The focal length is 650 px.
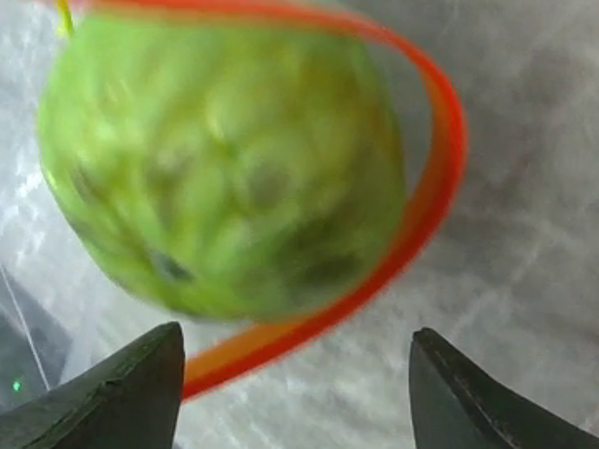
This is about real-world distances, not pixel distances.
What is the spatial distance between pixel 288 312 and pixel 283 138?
0.120 ft

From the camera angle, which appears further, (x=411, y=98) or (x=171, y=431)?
(x=411, y=98)

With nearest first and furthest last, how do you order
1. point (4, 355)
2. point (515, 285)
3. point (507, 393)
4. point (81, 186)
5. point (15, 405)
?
point (507, 393), point (81, 186), point (515, 285), point (15, 405), point (4, 355)

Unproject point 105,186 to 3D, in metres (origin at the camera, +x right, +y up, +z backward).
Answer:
(-0.035, 0.007, -0.120)

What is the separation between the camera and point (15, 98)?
0.307 metres

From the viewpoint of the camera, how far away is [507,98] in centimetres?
15.2

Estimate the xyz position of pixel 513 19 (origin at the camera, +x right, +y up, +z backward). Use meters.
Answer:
(0.048, 0.045, -0.145)

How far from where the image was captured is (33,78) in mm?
290

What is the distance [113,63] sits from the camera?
0.118m

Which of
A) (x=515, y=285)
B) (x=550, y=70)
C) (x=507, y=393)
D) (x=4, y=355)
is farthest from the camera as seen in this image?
(x=4, y=355)

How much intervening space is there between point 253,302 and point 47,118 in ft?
0.175

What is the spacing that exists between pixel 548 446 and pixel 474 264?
0.095m

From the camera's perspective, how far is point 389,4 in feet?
0.540

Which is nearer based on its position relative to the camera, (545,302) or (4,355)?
(545,302)

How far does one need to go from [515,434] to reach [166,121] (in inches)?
2.93

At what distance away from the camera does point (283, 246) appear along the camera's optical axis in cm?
11.7

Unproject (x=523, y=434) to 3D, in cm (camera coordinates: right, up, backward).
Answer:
(3.0, -2.8, -8.3)

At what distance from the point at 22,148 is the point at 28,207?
0.033 m

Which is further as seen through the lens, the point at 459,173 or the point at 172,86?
the point at 459,173

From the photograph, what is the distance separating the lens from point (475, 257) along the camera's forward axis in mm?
170

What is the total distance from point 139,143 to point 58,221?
0.222 metres

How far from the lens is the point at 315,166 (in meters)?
0.114

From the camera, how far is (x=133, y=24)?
0.119 m
